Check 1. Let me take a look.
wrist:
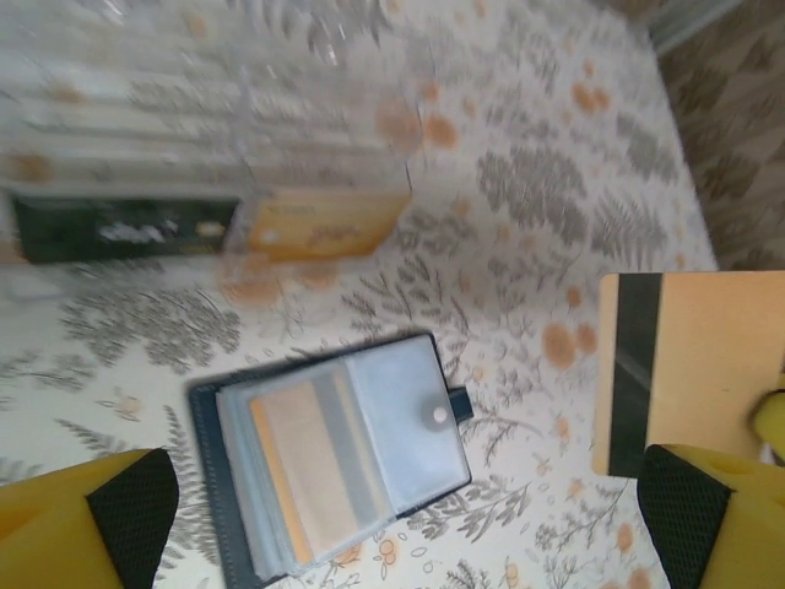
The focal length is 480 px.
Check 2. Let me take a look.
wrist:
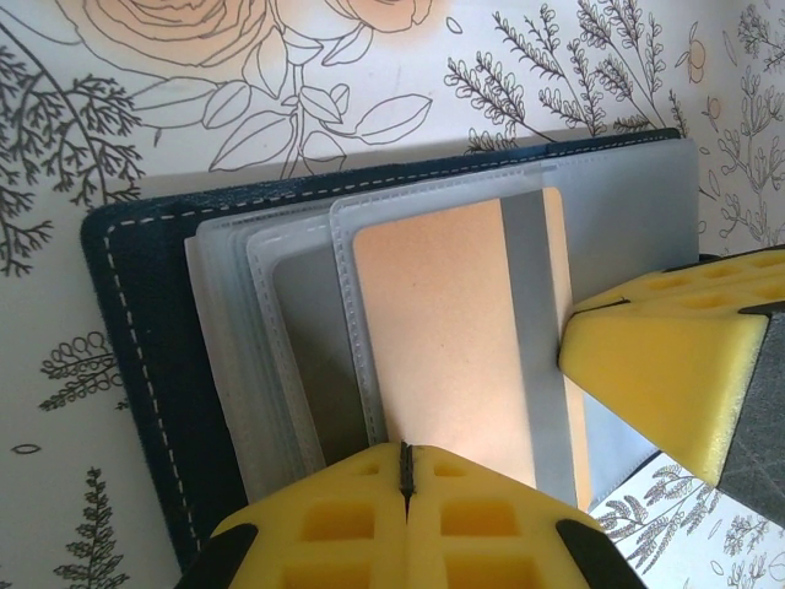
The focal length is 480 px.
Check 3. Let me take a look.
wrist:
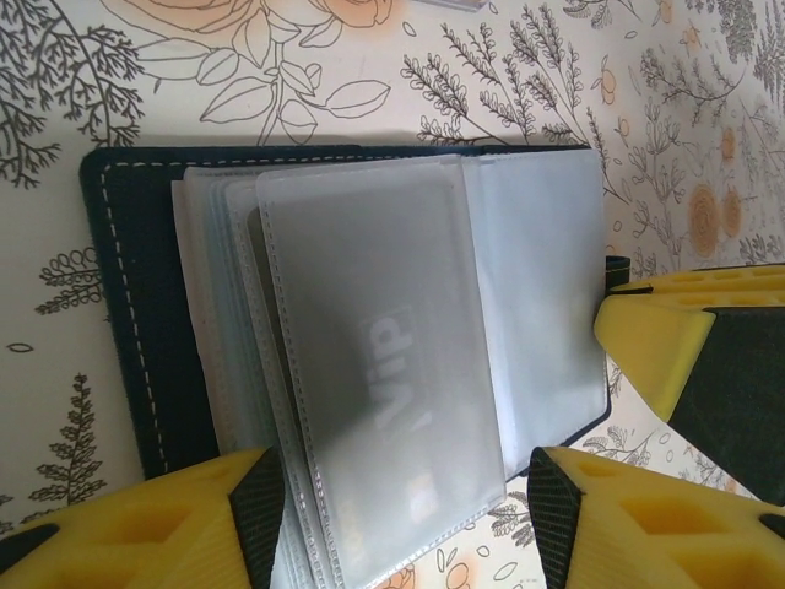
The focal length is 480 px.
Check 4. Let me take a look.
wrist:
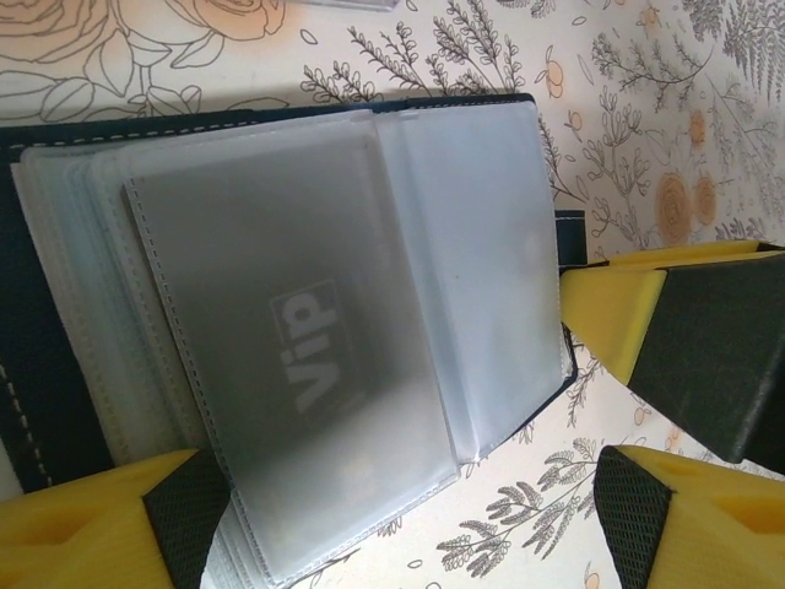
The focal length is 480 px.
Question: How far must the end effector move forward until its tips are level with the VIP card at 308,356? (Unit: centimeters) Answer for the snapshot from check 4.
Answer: About 1.6cm.

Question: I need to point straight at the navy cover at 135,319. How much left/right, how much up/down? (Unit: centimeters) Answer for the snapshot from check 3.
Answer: Shift 5.0cm left and 3.0cm up.

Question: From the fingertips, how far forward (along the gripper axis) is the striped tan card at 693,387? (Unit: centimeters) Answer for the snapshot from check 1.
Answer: Around 5.9cm to go.

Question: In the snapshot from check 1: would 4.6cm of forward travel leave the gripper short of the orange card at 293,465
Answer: Yes

